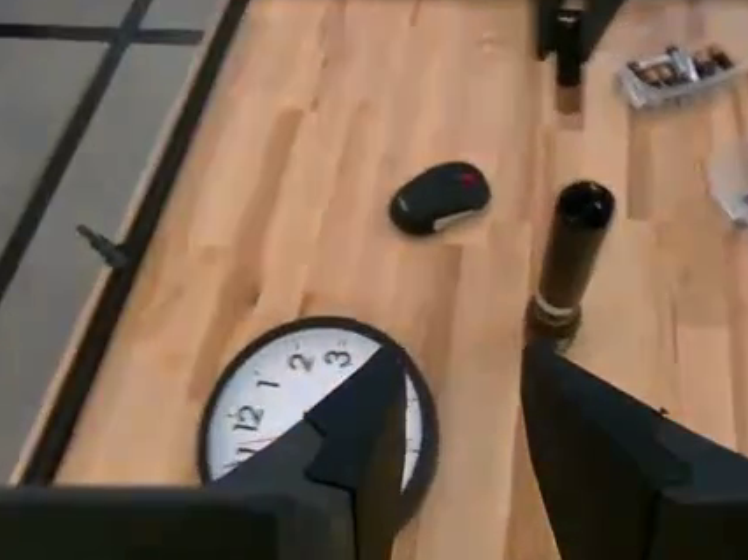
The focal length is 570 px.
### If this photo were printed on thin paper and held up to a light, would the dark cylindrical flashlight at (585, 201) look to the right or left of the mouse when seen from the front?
Right

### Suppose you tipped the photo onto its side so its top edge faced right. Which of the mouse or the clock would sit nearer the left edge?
The clock

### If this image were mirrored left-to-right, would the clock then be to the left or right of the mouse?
Right

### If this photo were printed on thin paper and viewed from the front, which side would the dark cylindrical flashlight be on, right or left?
Right

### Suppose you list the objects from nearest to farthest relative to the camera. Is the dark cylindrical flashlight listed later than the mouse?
No

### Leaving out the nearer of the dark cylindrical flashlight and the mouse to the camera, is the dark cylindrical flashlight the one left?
No

